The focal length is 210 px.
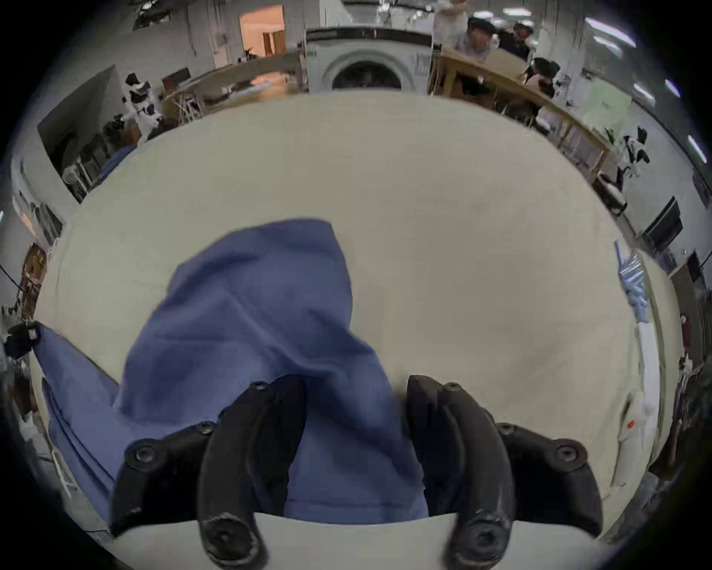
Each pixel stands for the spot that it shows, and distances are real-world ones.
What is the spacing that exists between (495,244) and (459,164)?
0.440 ft

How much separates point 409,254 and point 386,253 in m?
0.017

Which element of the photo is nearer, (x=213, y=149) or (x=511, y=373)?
(x=511, y=373)

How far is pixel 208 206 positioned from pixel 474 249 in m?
0.265

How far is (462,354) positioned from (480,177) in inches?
8.65

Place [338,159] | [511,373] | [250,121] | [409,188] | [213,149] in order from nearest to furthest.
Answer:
[511,373], [409,188], [338,159], [213,149], [250,121]

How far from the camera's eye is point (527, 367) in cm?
10.9

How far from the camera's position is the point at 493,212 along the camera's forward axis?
0.179 meters

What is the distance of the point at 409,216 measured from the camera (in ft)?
0.558

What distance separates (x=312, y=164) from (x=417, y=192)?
12.0 centimetres

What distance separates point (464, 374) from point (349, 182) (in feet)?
0.627

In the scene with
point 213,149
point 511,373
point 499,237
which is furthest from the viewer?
point 213,149

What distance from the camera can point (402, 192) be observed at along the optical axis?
7.35 inches

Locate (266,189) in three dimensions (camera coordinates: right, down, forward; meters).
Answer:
(-0.092, -0.099, 0.191)

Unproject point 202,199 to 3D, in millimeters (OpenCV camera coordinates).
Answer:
(-179, -99, 190)

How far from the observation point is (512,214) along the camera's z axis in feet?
0.594

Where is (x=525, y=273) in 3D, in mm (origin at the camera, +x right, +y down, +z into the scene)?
(148, -10, 145)

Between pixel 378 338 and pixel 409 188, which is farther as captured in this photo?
pixel 409 188

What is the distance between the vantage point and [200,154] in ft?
0.858

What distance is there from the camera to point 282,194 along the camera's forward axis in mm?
185

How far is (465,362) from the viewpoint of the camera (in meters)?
0.114

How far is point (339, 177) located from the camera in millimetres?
196

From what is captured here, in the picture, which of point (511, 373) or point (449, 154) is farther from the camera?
point (449, 154)
